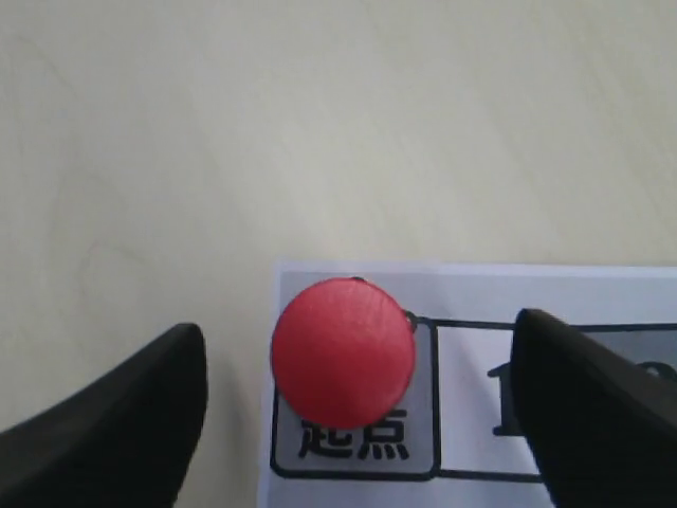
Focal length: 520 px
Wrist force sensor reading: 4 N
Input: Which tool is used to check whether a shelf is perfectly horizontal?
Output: A spirit level
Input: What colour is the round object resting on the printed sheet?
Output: The round object is red.
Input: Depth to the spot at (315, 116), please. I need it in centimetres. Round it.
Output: Maybe 19 cm.
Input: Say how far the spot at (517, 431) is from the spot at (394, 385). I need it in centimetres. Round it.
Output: approx 7 cm
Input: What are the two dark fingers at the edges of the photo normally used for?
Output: Gripping and holding objects
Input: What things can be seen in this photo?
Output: Round object, printed sheet, tabletop, two gripper fingers
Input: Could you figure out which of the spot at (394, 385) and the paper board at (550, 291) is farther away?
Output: The paper board at (550, 291) is farther.
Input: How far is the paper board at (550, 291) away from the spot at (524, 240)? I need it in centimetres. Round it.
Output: Roughly 2 cm in a straight line.
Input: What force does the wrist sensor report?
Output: 4 N
